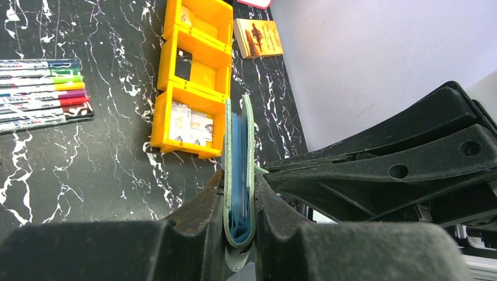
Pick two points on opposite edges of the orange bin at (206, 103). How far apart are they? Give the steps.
True size ≈ 12.4 cm
Edges: (184, 151), (194, 89)
Size in the image = √((194 − 184)² + (151 − 89)²) = 63 px
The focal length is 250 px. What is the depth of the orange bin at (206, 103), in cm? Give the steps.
Depth = focal length × true size / size in the image = 250 × 12.4 / 63 = 49.2 cm
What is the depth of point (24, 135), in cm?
37.0
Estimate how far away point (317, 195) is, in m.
0.172
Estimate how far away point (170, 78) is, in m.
0.460
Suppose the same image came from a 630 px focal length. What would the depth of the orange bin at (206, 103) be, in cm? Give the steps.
Depth = focal length × true size / size in the image = 630 × 12.4 / 63 = 124.0 cm
